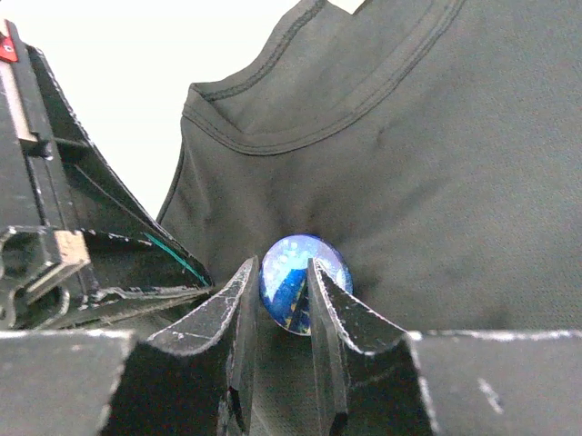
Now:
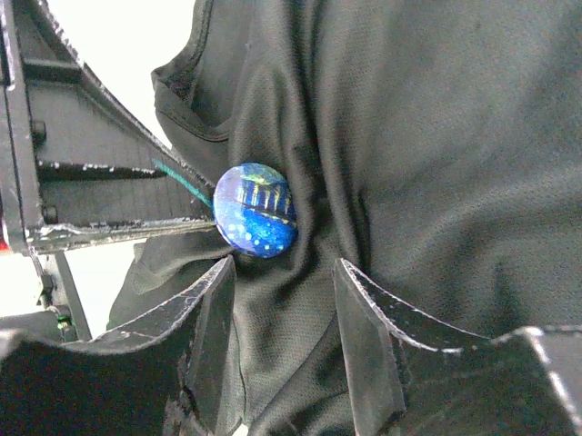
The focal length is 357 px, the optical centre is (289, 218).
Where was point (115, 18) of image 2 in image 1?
[125, 35]
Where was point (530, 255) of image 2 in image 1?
out of view
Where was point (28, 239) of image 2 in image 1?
moved
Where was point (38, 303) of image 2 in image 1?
out of view
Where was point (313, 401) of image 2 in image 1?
out of view
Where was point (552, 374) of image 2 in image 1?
on the gripper
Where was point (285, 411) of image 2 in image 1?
out of view
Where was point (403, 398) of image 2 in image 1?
on the gripper
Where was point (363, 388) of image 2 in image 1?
on the gripper
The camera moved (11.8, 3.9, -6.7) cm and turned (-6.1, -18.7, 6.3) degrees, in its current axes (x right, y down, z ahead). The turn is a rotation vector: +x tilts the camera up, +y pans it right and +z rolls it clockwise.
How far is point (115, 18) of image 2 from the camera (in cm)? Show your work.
Same point in image 1: (125, 35)
Lens distortion: small
With the camera's turn undone = (125, 35) rotated by (6.1, 18.7, -6.3) degrees = (227, 18)
Disparity in x = 227 − 115 = 112 px
Pixels from centre = 227 − 289 = -62 px
Depth = (focal length × move right − pixels from centre × move ahead) ÷ disparity = (357 × 11.8 − (-62) × (-6.7)) ÷ 112 = (4212.6 − 415.4) ÷ 112 = 3797.2 ÷ 112 = 33.9 cm
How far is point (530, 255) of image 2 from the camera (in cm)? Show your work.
Same point in image 1: out of view, so can't triangulate
Estimated depth ≈ 10.8 cm
